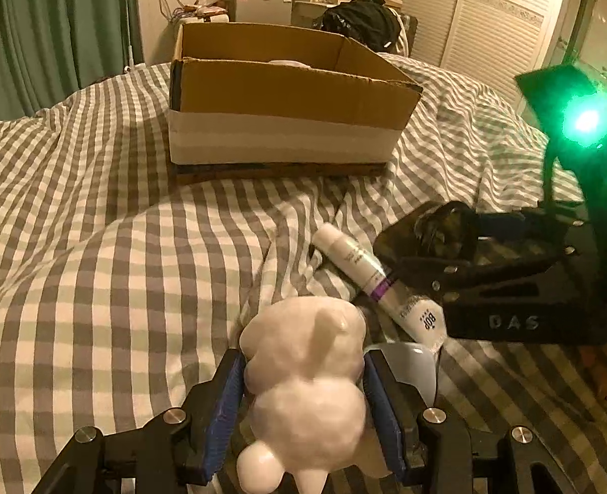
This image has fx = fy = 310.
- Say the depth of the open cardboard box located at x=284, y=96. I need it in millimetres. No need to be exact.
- 211 mm
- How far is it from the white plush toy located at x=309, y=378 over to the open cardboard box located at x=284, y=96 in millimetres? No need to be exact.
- 197 mm
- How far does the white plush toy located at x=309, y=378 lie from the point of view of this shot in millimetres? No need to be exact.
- 86 mm
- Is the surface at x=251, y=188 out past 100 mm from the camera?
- yes
